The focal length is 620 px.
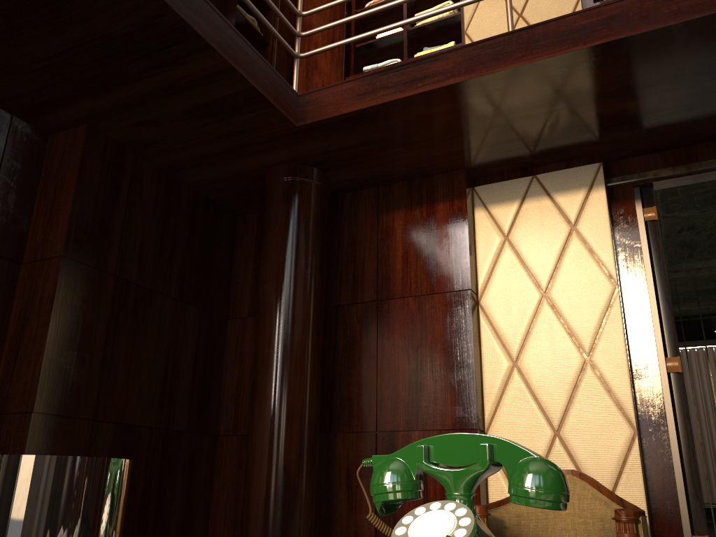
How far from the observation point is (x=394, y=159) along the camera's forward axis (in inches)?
115

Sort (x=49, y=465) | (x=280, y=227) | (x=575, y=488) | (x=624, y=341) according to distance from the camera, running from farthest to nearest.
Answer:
1. (x=280, y=227)
2. (x=624, y=341)
3. (x=575, y=488)
4. (x=49, y=465)

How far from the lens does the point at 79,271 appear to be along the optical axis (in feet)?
8.25

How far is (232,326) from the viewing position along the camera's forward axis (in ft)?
10.9

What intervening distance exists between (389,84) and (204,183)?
1176mm

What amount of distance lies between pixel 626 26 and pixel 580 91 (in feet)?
1.03

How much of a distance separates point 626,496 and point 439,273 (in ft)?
3.87

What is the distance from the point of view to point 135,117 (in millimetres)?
2618

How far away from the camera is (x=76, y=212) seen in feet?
8.36

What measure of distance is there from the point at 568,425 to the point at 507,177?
1195 mm

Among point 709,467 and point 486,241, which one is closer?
point 486,241

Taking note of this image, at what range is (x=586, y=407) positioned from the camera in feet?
8.17

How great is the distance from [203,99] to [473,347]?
1.53 metres

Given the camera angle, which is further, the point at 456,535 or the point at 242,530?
the point at 242,530

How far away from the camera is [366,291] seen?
9.87ft

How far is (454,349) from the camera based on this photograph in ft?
8.91

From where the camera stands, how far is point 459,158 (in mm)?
2892

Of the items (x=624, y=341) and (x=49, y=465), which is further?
(x=624, y=341)

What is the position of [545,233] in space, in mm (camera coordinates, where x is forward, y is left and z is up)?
(2791, -842, 159)

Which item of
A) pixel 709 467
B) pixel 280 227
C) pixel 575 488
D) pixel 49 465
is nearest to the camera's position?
pixel 49 465

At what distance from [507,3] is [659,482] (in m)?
1.96

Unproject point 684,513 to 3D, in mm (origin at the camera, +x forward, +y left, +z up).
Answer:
(2363, -1246, -934)

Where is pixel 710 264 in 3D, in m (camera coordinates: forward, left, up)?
(3.98, -2.26, 0.02)
